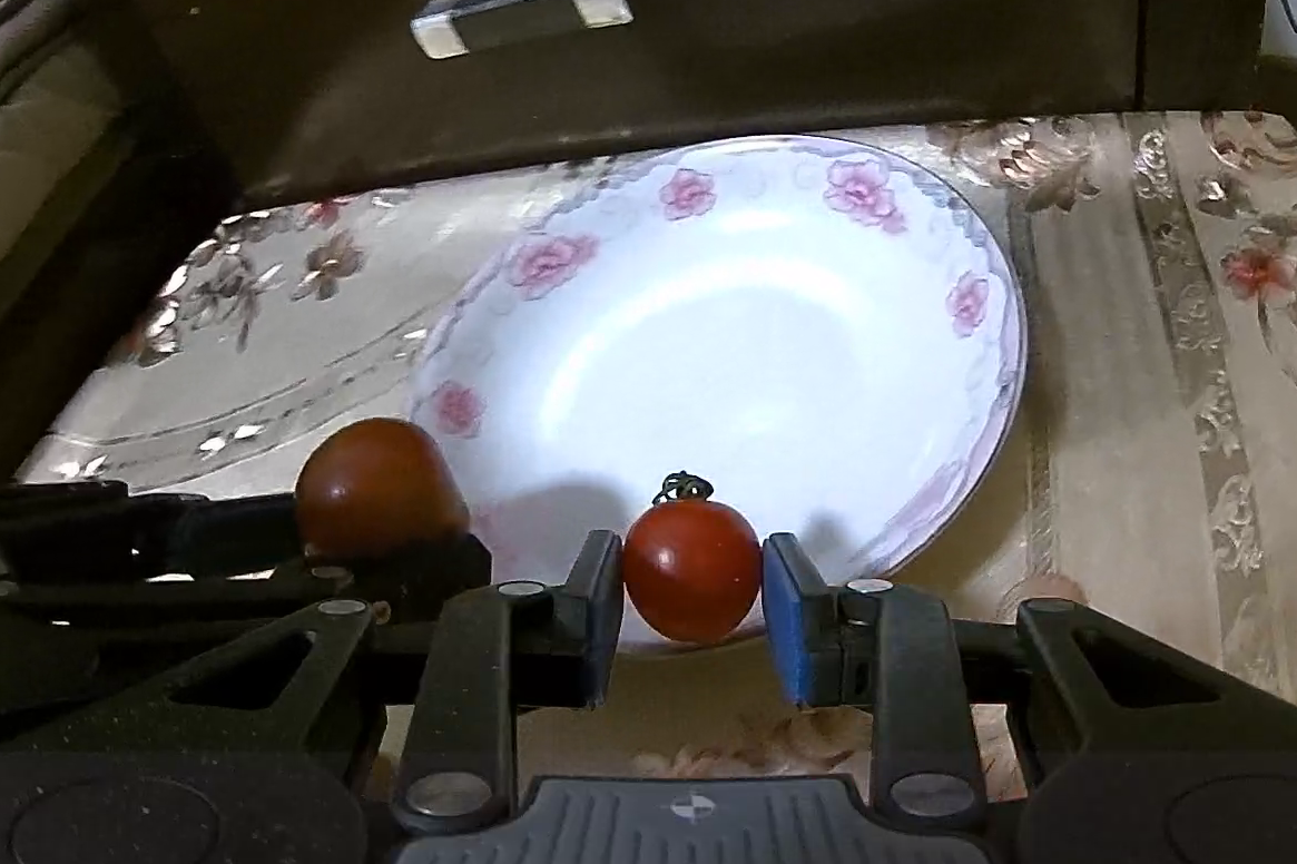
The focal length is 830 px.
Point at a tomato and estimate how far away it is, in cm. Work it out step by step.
Pixel: (691, 569)
Edge pixels: (650, 625), (733, 508)
Size in pixels = √((733 − 650)² + (625 − 508)²) = 143 px
True size ≈ 2.5 cm
Depth = focal length × true size ÷ size in pixels = 830 × 2.5 ÷ 143 = 14.5 cm
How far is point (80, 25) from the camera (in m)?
0.353
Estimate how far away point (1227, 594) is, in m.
0.163
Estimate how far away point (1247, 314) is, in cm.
20.9
